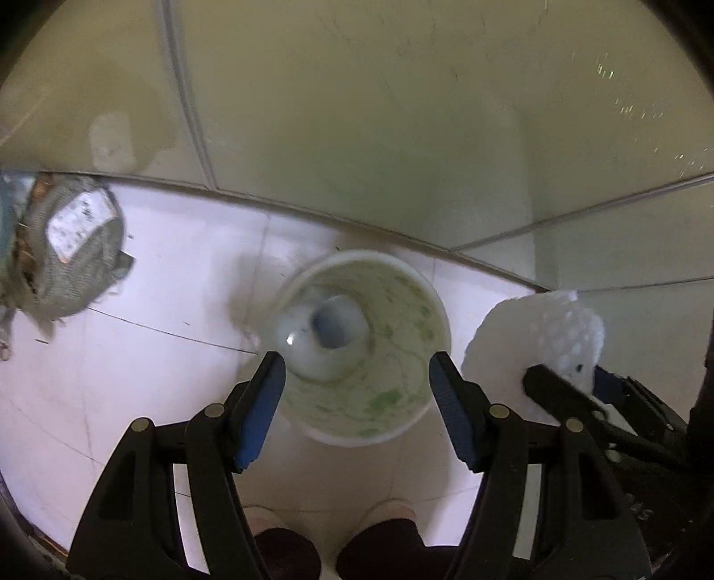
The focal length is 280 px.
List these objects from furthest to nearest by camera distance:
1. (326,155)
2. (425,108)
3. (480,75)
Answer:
(326,155) > (425,108) > (480,75)

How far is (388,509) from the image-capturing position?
0.391 metres

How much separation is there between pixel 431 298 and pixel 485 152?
14.2cm

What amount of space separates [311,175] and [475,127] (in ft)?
0.511

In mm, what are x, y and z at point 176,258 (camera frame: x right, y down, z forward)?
(-253, -41, 322)

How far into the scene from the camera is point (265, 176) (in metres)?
0.255

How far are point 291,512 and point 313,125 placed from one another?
1.726 ft

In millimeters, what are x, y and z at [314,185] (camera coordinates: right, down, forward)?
(-43, -104, 263)

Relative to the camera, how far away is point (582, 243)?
0.794 feet

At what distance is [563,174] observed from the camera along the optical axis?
0.148 metres

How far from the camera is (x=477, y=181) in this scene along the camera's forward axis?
0.198 m

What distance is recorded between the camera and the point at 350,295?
0.368 m

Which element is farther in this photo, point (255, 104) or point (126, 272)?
point (126, 272)

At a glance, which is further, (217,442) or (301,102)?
(301,102)

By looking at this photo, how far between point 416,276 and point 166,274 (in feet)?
1.076

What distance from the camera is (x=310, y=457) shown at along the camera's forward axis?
14.09 inches

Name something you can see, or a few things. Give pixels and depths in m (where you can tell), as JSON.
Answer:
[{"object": "yellowish wall", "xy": [357, 111], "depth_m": 0.147}, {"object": "pale tiled floor", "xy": [147, 312], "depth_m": 0.302}, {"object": "white foam net sleeve", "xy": [535, 338]}, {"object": "white paper cup", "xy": [357, 348], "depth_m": 0.379}]

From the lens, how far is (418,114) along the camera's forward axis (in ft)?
0.459
